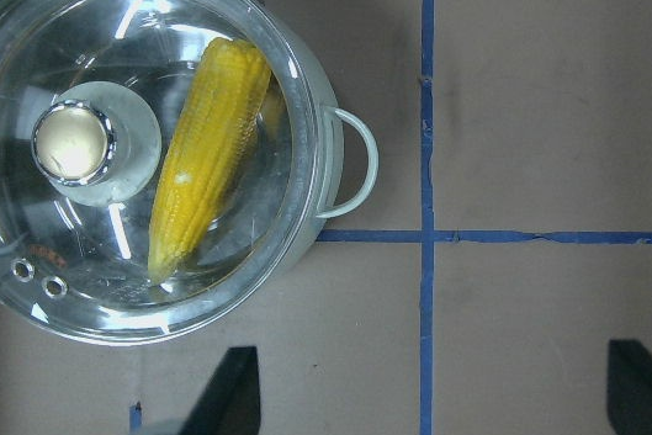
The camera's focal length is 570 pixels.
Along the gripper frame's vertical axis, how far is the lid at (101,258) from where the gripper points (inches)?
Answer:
The gripper should go 2.0 inches down.
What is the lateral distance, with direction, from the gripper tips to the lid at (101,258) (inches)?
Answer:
About 8.6 inches to the left.
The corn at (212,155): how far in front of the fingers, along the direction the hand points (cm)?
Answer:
23.7 centimeters forward.
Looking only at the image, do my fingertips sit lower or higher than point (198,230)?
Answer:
The fingertips are lower in the image.
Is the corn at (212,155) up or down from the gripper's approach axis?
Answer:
Go up.
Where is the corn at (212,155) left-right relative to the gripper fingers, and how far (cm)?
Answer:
Maybe 13.2 centimeters to the left.
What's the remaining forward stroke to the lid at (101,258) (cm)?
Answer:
24.9 centimeters more.
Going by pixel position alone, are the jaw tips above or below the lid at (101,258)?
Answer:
In the image, the jaw tips are below the lid at (101,258).
